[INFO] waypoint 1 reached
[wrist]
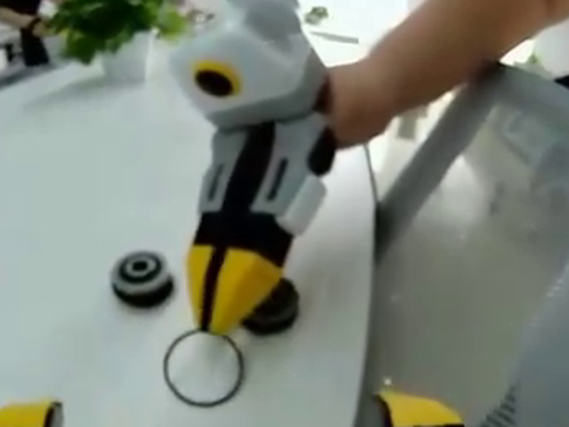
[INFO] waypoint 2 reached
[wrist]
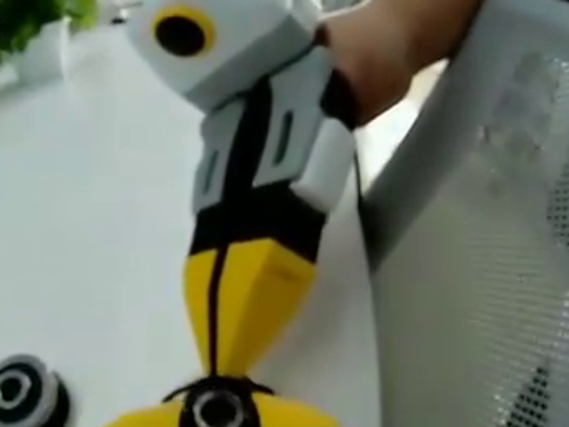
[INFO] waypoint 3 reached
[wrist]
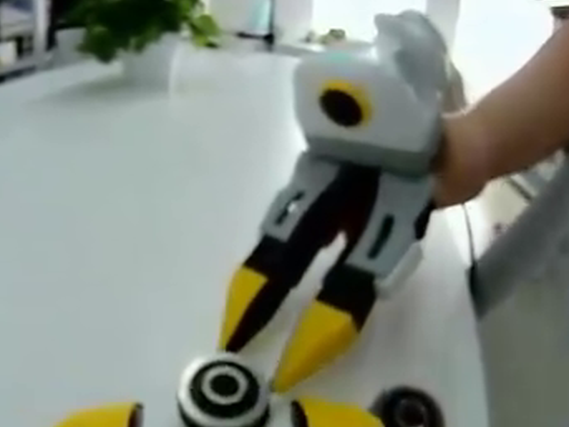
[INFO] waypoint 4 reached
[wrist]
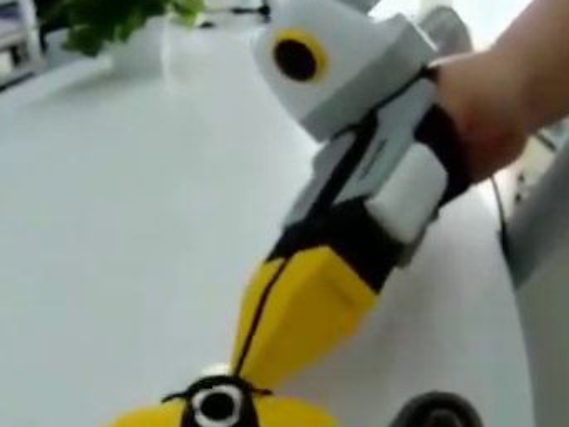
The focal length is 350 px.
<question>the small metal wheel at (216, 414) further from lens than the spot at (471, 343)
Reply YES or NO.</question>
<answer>NO</answer>
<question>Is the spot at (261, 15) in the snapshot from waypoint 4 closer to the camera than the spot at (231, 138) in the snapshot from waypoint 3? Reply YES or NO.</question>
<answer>NO</answer>
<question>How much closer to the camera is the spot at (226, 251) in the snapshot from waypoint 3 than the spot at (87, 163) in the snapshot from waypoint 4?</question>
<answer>7.0 cm</answer>
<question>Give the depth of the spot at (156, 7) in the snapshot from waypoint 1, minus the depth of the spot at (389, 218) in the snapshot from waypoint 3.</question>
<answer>53.9 cm</answer>
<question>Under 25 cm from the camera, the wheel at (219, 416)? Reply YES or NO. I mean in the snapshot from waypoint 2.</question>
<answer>YES</answer>
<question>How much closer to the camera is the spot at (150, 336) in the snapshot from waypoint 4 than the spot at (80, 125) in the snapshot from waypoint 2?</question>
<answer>21.2 cm</answer>
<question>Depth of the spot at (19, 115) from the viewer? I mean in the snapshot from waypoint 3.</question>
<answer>About 50.5 cm</answer>
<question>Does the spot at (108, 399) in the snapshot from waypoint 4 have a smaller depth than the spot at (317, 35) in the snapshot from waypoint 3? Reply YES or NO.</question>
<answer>YES</answer>
